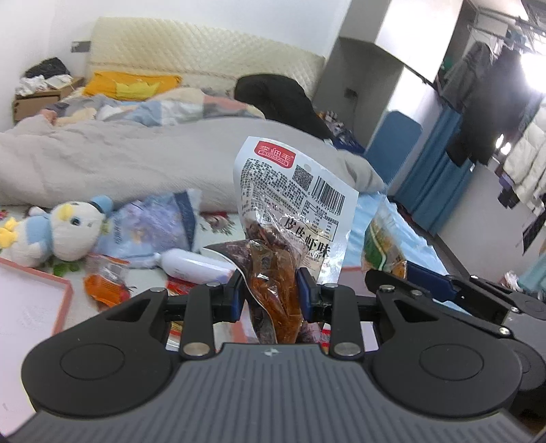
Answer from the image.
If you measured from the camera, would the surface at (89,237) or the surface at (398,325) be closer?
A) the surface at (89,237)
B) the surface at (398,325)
B) the surface at (398,325)
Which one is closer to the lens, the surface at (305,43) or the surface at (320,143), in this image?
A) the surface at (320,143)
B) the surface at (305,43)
A) the surface at (320,143)
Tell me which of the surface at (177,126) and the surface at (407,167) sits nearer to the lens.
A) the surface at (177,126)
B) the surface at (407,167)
A) the surface at (177,126)
